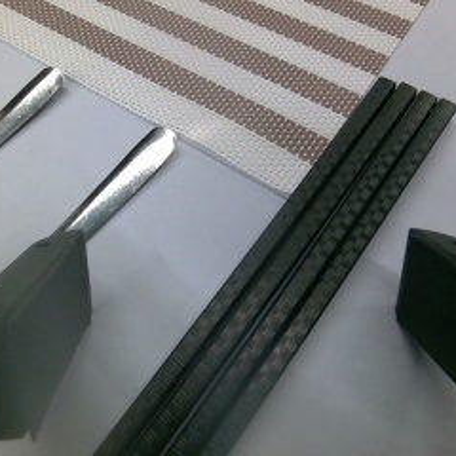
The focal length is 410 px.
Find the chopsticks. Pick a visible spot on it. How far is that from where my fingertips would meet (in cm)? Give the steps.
Where the fingertips would meet: pixel (239, 251), depth ≈ 11.2 cm
Chopsticks: pixel (299, 257), depth ≈ 10.4 cm
Forward = object depth − fingertip depth = 10.4 − 11.2 = -0.8 cm
Right of the fingertips ≈ 1.5 cm
Down from the fingertips ≈ 0.1 cm
Straight-line distance = √(forward² + right² + down²) = √((-0.8)² + 1.5² + 0.1²) = 1.7 cm
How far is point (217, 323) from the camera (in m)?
0.097
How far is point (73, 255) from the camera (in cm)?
8.1
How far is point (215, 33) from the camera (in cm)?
15.1
